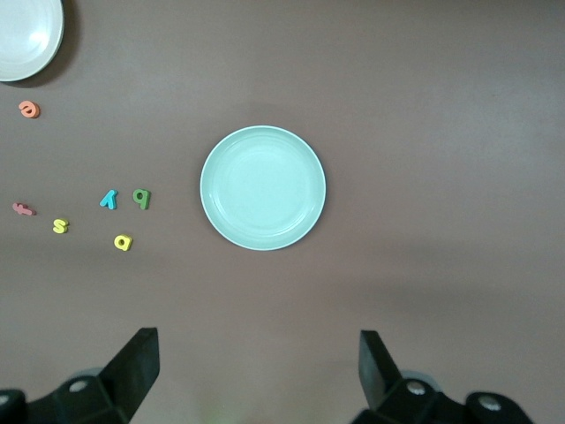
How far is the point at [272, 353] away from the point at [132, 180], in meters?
Around 0.390 m, point to point.
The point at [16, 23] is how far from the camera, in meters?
Close to 0.521 m.
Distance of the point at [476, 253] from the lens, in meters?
Somewhere near 0.575 m.
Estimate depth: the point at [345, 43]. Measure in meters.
0.520 m or so.
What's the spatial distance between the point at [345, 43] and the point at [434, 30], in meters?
About 0.136 m apart.
